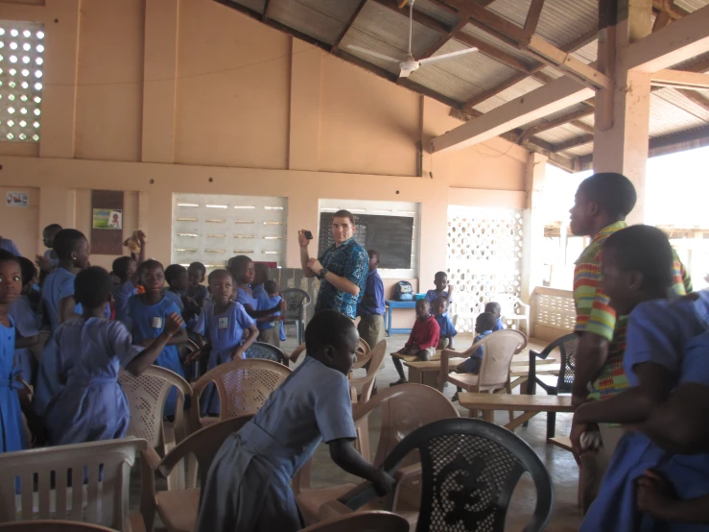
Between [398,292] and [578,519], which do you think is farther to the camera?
[398,292]

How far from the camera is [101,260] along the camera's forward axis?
834 centimetres

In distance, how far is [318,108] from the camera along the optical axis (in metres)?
8.90

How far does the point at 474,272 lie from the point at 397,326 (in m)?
1.69

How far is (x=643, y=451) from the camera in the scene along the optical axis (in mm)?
1054

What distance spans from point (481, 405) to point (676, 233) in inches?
369

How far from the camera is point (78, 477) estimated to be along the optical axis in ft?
4.96

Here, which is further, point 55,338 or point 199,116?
point 199,116

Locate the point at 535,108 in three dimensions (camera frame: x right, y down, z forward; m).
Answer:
(2.10, -1.83, 6.37)

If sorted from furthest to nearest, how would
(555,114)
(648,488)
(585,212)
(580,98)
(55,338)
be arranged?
1. (555,114)
2. (580,98)
3. (55,338)
4. (585,212)
5. (648,488)

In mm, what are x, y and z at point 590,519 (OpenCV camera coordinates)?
(477, 511, 1109)

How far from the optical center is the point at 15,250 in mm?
4684

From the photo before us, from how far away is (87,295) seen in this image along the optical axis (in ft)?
7.05

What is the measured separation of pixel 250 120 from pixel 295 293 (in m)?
3.24

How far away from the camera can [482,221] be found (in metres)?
9.78

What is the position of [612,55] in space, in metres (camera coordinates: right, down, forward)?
(2.31, -1.89, 4.92)

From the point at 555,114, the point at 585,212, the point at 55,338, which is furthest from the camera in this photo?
the point at 555,114

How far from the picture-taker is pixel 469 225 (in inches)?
383

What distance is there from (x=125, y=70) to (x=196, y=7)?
1.49 m

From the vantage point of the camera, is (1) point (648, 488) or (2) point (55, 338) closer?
(1) point (648, 488)

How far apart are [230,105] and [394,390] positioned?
7.61 metres

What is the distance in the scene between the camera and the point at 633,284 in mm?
1240

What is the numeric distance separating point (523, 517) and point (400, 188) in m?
6.96
